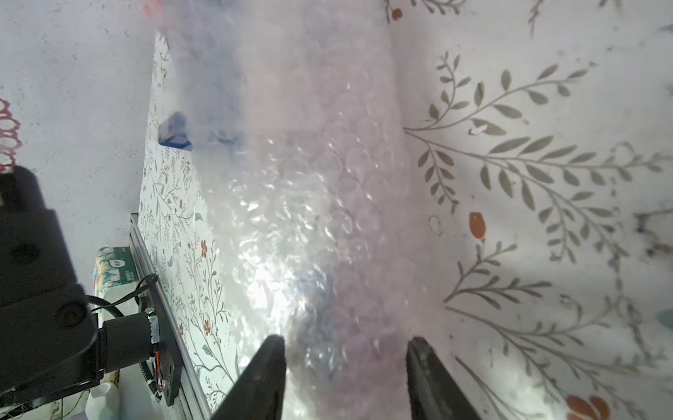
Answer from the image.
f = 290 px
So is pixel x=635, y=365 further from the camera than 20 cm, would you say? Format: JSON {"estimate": false}
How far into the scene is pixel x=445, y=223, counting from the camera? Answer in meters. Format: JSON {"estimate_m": 0.120}
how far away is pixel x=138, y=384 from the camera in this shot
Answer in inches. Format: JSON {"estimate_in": 23.4}
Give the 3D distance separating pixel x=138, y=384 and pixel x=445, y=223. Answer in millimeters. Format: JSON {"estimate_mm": 708}
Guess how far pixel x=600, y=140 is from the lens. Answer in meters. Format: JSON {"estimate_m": 0.083}
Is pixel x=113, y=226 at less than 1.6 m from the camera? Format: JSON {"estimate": true}
